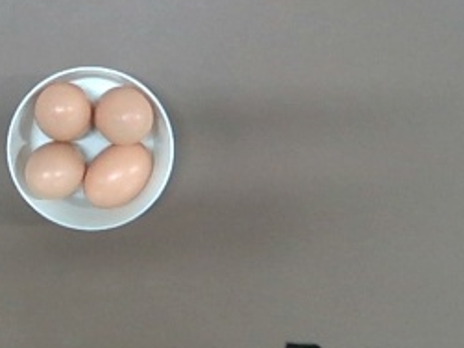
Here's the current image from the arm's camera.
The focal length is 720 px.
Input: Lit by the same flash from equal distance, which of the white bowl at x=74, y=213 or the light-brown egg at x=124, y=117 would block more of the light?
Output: the white bowl
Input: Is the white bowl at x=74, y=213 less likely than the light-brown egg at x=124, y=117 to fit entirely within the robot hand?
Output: yes
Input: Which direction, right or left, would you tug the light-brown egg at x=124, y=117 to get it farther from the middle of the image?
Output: left
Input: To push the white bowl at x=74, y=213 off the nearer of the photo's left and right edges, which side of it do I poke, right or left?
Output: right
